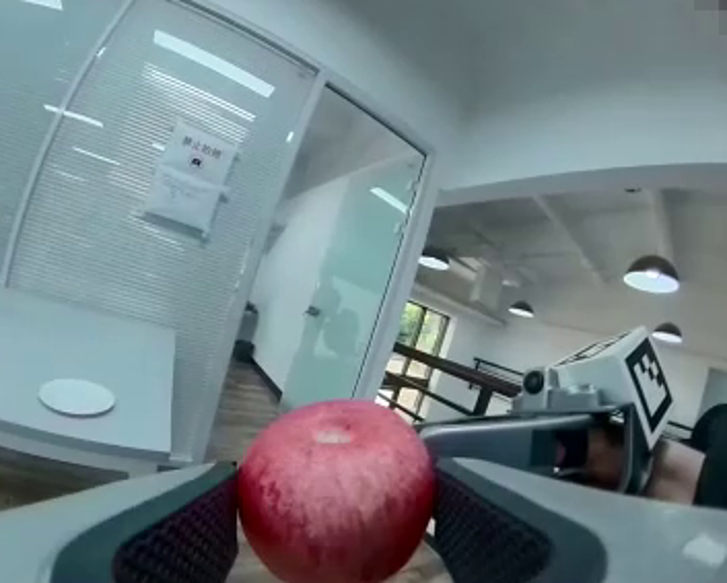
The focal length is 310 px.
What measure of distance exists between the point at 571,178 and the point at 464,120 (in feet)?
3.709

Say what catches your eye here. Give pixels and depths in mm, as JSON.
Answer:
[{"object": "plate", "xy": [77, 396], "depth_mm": 475}, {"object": "apple", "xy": [334, 495], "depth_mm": 70}]

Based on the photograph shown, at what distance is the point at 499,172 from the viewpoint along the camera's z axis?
77.32 inches

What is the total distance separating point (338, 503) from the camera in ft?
0.229

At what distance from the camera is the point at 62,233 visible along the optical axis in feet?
3.408

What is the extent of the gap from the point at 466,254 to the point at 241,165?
4.615 metres

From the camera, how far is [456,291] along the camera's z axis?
18.051 feet

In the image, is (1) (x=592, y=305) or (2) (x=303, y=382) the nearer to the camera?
(2) (x=303, y=382)

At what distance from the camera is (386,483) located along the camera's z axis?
0.247ft

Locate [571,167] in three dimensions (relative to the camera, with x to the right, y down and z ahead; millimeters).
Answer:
(1214, -732, 1589)

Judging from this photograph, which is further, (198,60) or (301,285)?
(301,285)

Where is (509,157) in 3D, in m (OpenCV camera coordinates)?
(0.987, -0.910, 1.932)

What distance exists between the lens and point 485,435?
0.152 metres

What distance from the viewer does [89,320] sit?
38.49 inches

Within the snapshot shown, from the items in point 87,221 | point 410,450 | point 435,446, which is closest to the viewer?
point 410,450

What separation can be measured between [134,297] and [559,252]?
19.389 feet

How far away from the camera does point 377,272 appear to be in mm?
2260

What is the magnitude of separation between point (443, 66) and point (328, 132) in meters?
1.127
